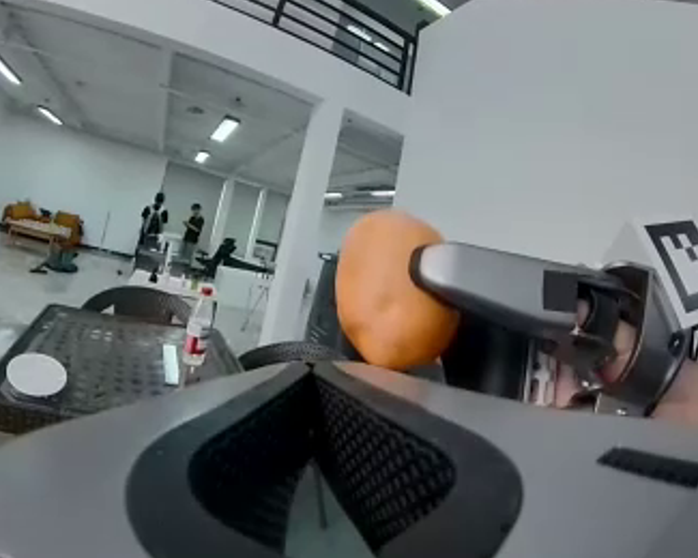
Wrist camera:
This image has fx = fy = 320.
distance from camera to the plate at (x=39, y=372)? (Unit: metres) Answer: roughly 0.500 m
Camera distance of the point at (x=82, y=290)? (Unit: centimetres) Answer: roughly 335.4 cm
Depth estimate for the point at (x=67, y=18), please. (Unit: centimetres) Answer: roughly 153.5 cm
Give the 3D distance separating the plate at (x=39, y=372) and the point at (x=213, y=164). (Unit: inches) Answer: roughly 224.1 in
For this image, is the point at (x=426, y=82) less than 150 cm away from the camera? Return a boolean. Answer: false
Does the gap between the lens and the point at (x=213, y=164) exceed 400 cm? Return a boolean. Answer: true
